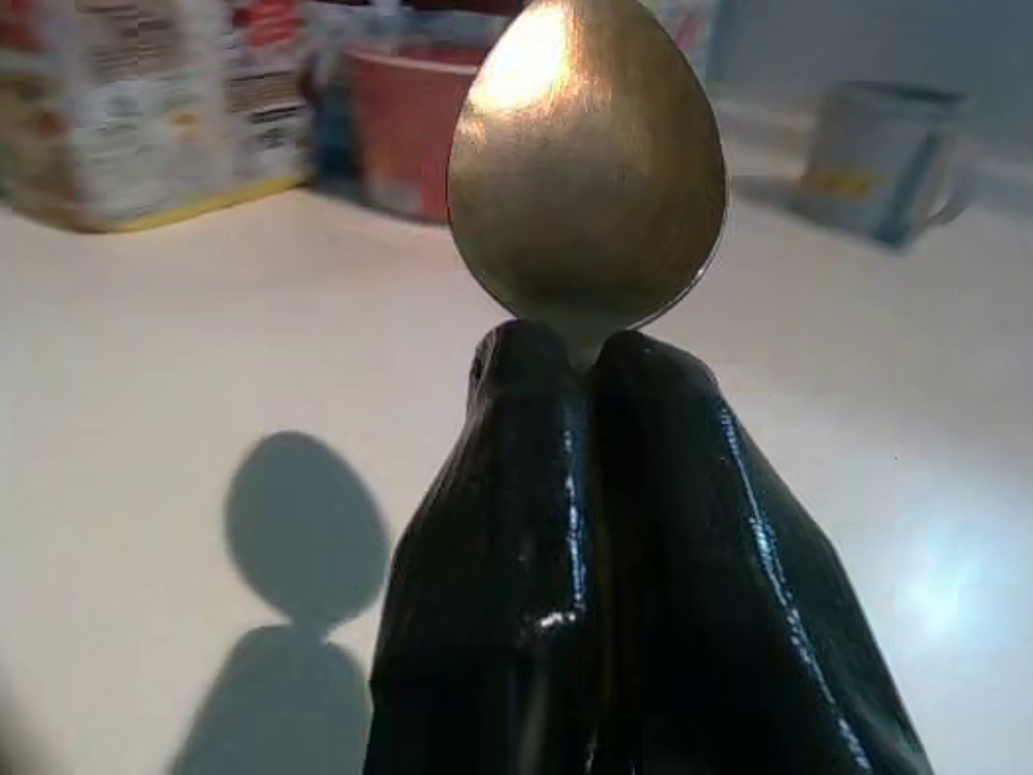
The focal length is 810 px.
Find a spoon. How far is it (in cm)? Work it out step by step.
Position in the image: (588, 172)
Edges: (464, 259), (699, 82)
Size in the image = √((699 − 464)² + (259 − 82)²) = 294 px
Actual size ≈ 4.6 cm
Depth = focal length × actual size ÷ size in the image = 810 × 4.6 ÷ 294 = 12.7 cm
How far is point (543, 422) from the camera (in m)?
0.073
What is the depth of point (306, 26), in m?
0.409
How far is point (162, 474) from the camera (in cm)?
22.0
